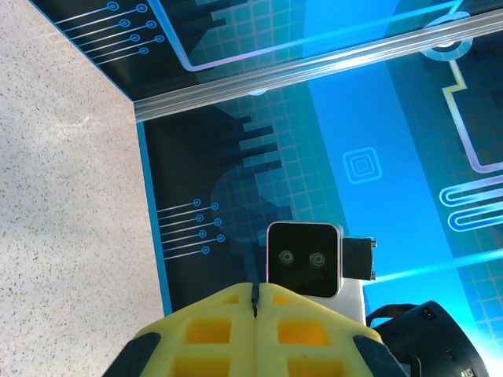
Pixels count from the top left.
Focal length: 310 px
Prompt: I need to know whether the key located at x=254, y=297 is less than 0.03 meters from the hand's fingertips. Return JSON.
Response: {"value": true}

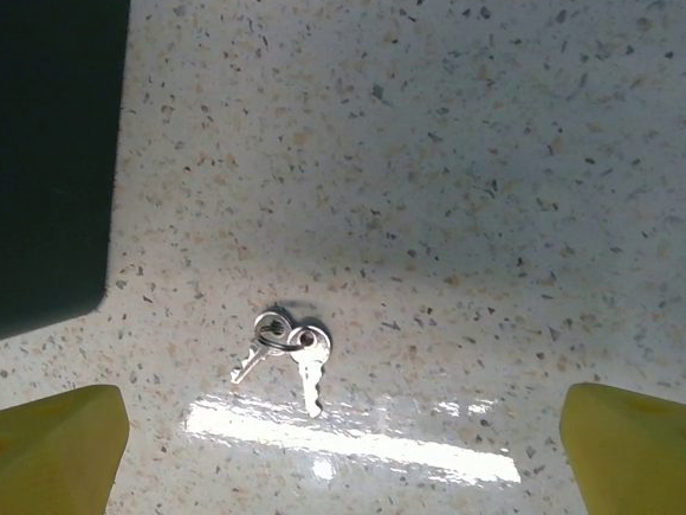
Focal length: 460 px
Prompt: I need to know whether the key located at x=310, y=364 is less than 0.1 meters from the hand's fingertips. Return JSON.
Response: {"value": true}

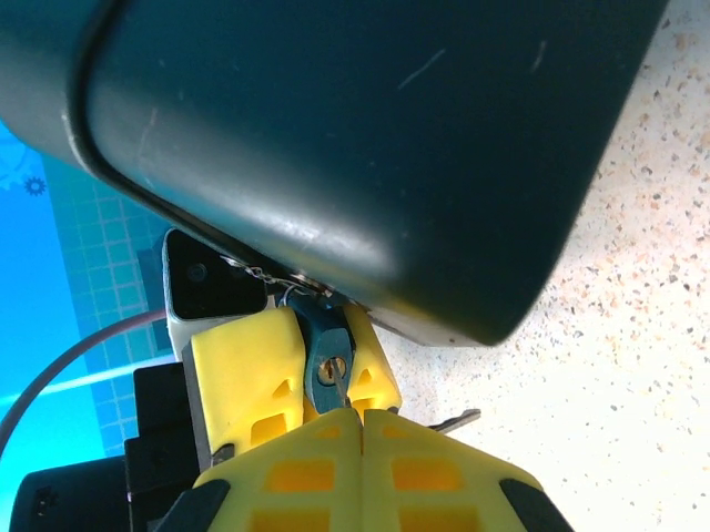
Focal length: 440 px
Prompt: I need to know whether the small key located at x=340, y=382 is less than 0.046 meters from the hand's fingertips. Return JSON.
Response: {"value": true}

